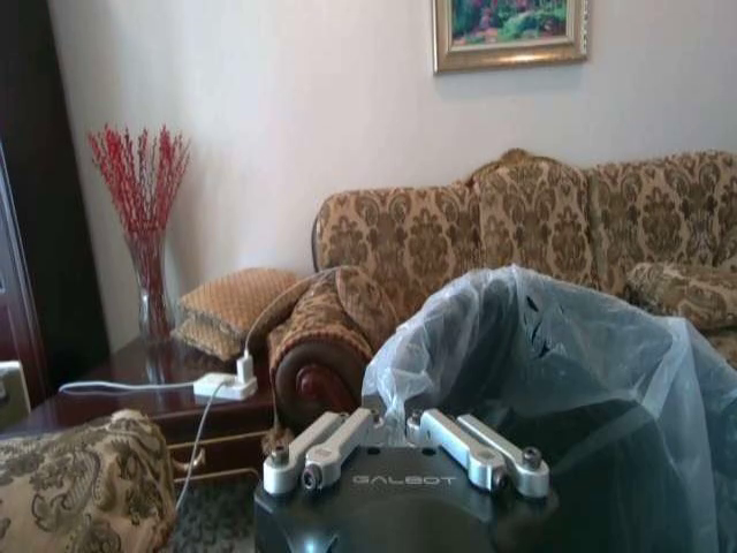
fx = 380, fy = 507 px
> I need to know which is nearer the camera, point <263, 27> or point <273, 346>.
point <273, 346>
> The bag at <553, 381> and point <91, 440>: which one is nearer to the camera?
the bag at <553, 381>
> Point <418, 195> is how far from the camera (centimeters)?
174.0 centimeters
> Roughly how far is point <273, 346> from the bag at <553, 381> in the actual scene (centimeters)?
103.9 centimeters
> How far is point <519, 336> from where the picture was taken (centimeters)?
28.8 centimeters
